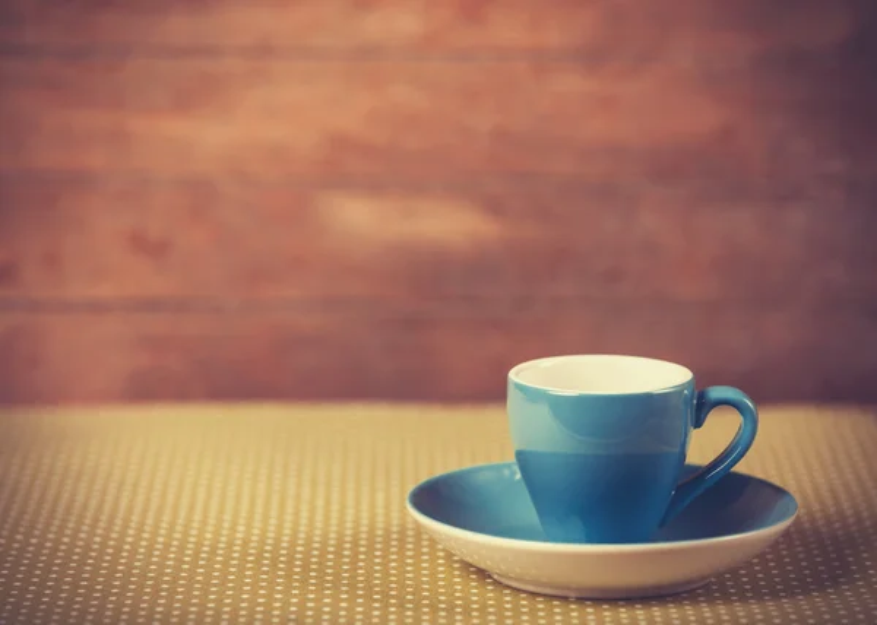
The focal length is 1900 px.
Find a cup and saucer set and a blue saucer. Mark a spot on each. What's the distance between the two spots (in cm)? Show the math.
Cup and saucer set: pixel (607, 487), depth: about 63.2 cm
Blue saucer: pixel (598, 568), depth: about 60.1 cm
Offset in the image plane: about 2.4 cm
Depth offset = 63.2 - 60.1 = 3.1 cm
Total distance = sqrt(offset in the image plane^2 + depth offset^2) = sqrt(2.4^2 + 3.1^2) = 3.9 cm
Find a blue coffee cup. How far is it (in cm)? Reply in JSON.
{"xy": [613, 443], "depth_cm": 62.3}
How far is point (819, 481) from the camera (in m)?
0.776
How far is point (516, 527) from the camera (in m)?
0.674
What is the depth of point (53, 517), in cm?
72.6
